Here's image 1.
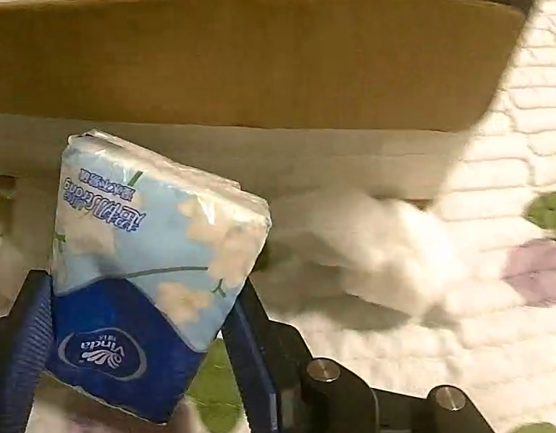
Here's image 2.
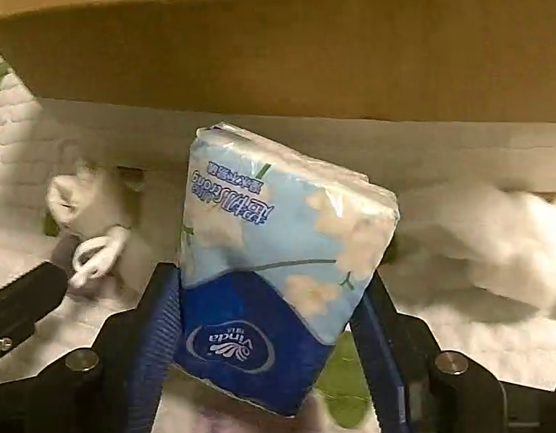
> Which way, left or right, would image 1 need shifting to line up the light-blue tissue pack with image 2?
right
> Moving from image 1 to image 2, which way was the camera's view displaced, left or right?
left
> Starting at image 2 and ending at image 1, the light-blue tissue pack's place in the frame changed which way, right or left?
left
